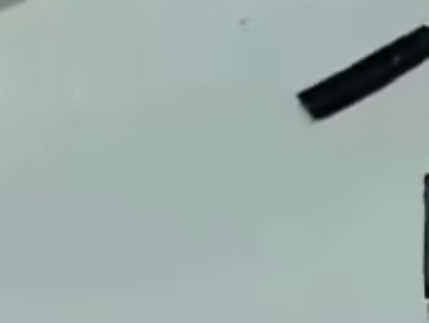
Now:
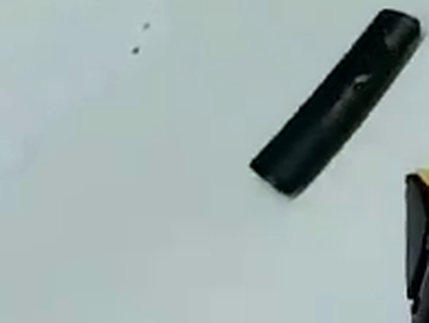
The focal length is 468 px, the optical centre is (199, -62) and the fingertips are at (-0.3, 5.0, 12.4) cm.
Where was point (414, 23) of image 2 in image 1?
out of view
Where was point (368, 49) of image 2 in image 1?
[404, 44]
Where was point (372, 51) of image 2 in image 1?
[407, 46]
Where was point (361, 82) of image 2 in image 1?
[392, 63]
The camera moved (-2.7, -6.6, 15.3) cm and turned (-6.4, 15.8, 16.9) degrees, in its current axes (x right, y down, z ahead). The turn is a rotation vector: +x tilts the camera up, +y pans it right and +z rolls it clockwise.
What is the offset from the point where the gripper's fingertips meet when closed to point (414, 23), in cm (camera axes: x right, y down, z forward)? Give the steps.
Same point in image 1: out of view, so can't triangulate
Depth ≈ 30.3 cm
Right of the camera ≈ 15.2 cm
Down from the camera ≈ 6.0 cm
From the fingertips = (right, down, depth) − fingertips = (15.2, 6.0, 30.3) − (-0.3, 5.0, 12.4) = (15.5, 1.0, 17.9) cm
Between the fingers? no
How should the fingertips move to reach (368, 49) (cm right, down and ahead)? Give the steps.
Same point in image 1: (404, 44)
Lens distortion: noticeable, but triangulation still works here
Corrected for the turn = (404, 44) rotated by (6.4, -15.8, -16.9) degrees = (276, -56)
Parallax in y = -56 − 49 = -105 px
Pixels from centre = -56 − (-62) = 6 px
Depth = (focal length × move down − pixels from centre × move ahead) ÷ parallax = (468 × (-6.6) − 6 × 15.3) ÷ (-105) = (-3088.8 − 91.8) ÷ (-105) = -3180.6 ÷ (-105) = 30.3 cm
Right of the camera ≈ 11.7 cm
Down from the camera ≈ 7.7 cm
From the fingertips = (right, down, depth) − fingertips = (11.7, 7.7, 30.3) − (-0.3, 5.0, 12.4) = (12.0, 2.7, 17.9) cm
Between the fingers? no
